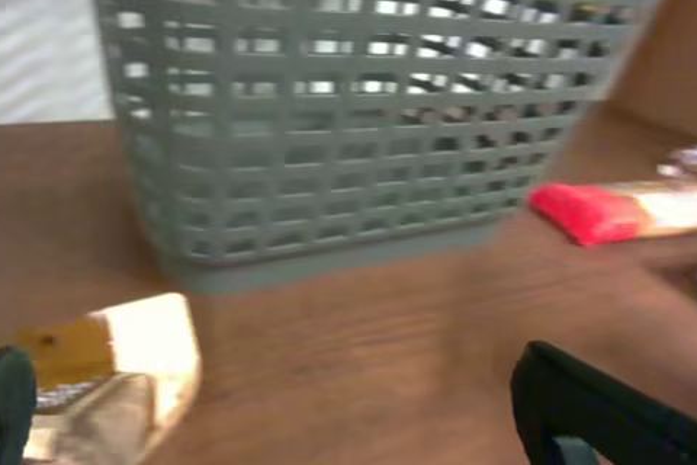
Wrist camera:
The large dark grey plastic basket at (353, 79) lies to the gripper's right.
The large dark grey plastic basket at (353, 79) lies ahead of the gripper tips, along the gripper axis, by 0.193 meters.
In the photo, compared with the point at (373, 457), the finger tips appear higher.
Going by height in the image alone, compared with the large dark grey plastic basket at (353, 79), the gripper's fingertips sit lower.
